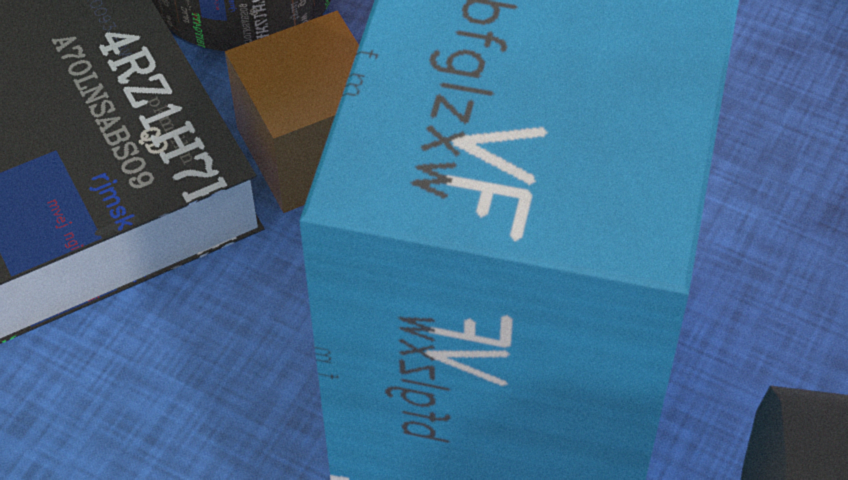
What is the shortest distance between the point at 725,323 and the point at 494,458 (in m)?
0.287

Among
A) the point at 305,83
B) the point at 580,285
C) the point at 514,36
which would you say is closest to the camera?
the point at 580,285

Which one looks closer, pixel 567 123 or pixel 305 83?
pixel 567 123

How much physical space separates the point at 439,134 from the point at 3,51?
1.231ft

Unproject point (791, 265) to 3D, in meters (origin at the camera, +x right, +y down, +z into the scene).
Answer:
(0.127, 0.009, 0.567)

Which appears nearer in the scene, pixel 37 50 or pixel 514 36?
pixel 514 36

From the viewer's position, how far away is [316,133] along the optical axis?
21.81 inches

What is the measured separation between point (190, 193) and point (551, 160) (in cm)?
32.1

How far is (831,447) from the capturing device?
0.268 meters

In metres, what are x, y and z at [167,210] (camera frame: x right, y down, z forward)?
(-0.085, -0.010, 0.542)

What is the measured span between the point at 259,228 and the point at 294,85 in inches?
2.10

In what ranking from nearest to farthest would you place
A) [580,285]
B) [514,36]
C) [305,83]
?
[580,285]
[514,36]
[305,83]

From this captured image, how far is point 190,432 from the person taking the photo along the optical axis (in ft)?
1.743

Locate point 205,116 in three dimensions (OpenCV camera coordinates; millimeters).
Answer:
(-75, -43, 565)

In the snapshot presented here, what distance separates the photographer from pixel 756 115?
1.983 ft

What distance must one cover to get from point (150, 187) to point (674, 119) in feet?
1.082

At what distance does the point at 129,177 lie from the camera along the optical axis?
1.806ft

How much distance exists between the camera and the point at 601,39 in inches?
9.98

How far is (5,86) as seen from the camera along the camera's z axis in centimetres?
57.3

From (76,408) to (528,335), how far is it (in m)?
0.321

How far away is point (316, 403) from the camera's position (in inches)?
21.15

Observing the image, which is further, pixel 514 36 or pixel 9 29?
pixel 9 29

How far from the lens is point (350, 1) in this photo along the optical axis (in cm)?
63.8
